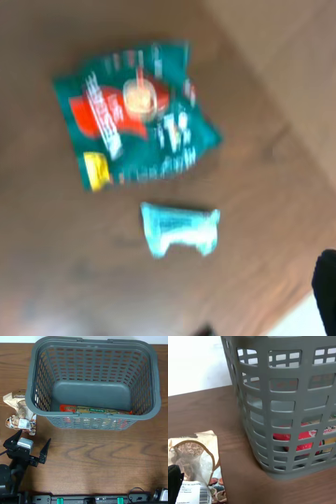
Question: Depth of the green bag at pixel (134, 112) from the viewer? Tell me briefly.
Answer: The distance between the lens and the green bag at pixel (134, 112) is 0.445 meters.

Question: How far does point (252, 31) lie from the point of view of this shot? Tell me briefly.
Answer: In camera coordinates, point (252, 31) has a depth of 0.564 meters.

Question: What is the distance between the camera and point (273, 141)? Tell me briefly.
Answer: The camera is separated from point (273, 141) by 0.583 meters.

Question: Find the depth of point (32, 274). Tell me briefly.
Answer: The camera sees point (32, 274) at a depth of 0.439 meters.

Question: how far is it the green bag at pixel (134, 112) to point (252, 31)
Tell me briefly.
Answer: The 3D distance between the green bag at pixel (134, 112) and point (252, 31) comes to 0.291 meters.

